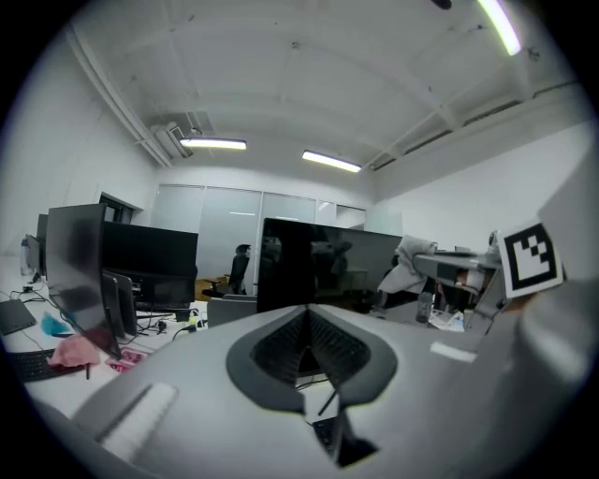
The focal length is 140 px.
So how far is point (402, 183) from the monitor located at (323, 267)? No need to be exact.

About 357 cm.

Taking 70 cm as the threshold, is the monitor located at (323, 267) beyond it from the camera?

No.

Please determine how far apart point (337, 110) and point (225, 118) are. No need to be exact.

About 214 cm.

What's the distance to point (414, 162) from the camera position? No need to be exact.

About 241 cm.

Can you tell if point (357, 180) is closer to the camera than point (337, 110)?

No.

which is deeper point (398, 197) or point (424, 300)

Point (398, 197).

Along the viewing direction, how far away is point (402, 183)? No need to be exact.

About 271 cm.

Could you estimate how far point (225, 118) is from the camera? No need to be exact.

About 207 cm.

